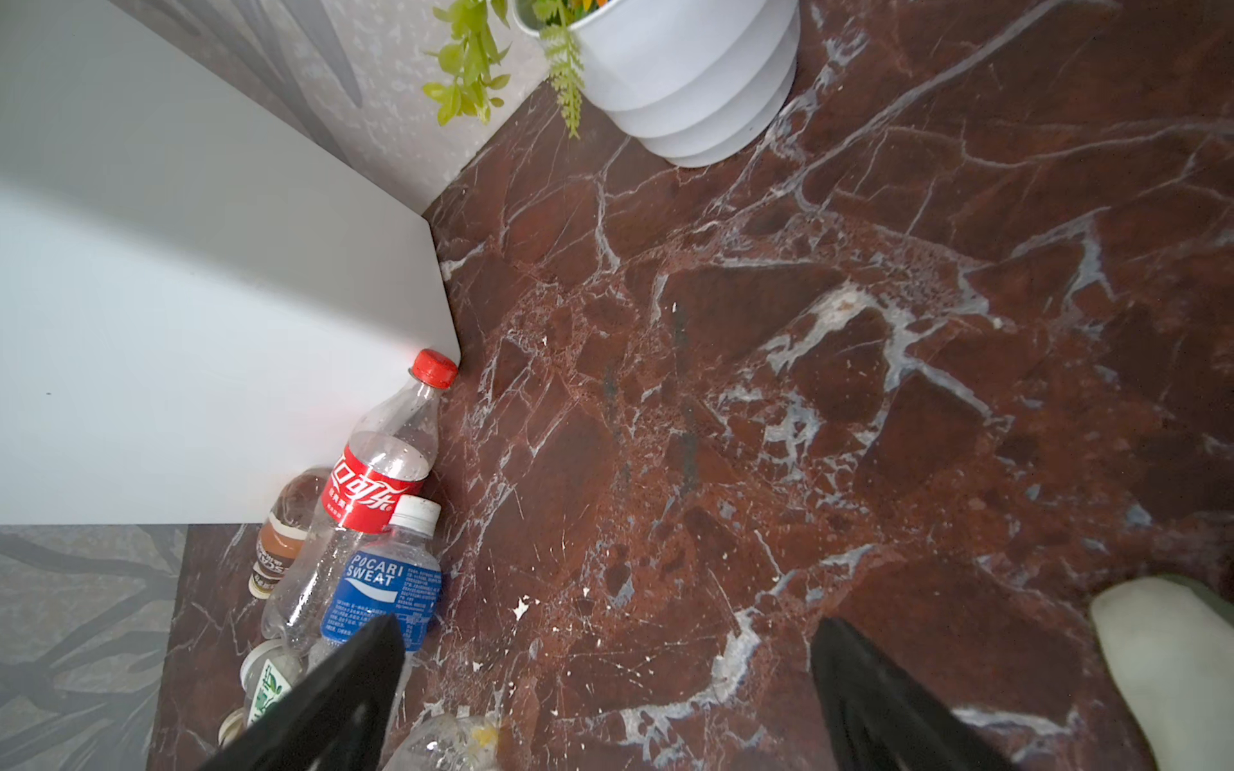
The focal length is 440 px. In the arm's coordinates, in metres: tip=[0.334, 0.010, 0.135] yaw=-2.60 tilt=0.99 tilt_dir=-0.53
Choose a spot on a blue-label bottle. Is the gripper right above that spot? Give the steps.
Blue-label bottle: at (384, 595)
Going straight down, the gripper lands at: (766, 597)
Gap right in the image ≈ -0.217 m
Gap up in the image ≈ -0.004 m
Image right, in the arm's axes = (cos(yaw), sin(yaw)) = (cos(-2.60), sin(-2.60)) = (-0.857, -0.516)
Image up, in the arm's axes = (-sin(yaw), cos(yaw)) = (0.516, -0.857)
Move = gap right * image right + gap up * image up = -0.217 * (-0.857, -0.516) + (-0.004) * (0.516, -0.857) = (0.184, 0.115) m
Goal = tip + move = (0.334, 0.010) + (0.184, 0.115) = (0.518, 0.125) m
Distance to move = sqrt(0.184^2 + 0.115^2) = 0.217 m
Lined up (within 0.02 m)? 0.217 >= 0.02, so no
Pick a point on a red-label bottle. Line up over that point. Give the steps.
Red-label bottle: at (364, 493)
Going straight down, the gripper lands at: (766, 597)
Gap right in the image ≈ -0.255 m
Gap up in the image ≈ 0.058 m
Image right, in the arm's axes = (cos(yaw), sin(yaw)) = (cos(-2.60), sin(-2.60)) = (-0.857, -0.516)
Image up, in the arm's axes = (-sin(yaw), cos(yaw)) = (0.516, -0.857)
Move = gap right * image right + gap up * image up = -0.255 * (-0.857, -0.516) + 0.058 * (0.516, -0.857) = (0.248, 0.082) m
Goal = tip + move = (0.334, 0.010) + (0.248, 0.082) = (0.582, 0.092) m
Distance to move = sqrt(0.248^2 + 0.082^2) = 0.261 m
Lined up before the move (within 0.02 m)? 0.261 >= 0.02, so no
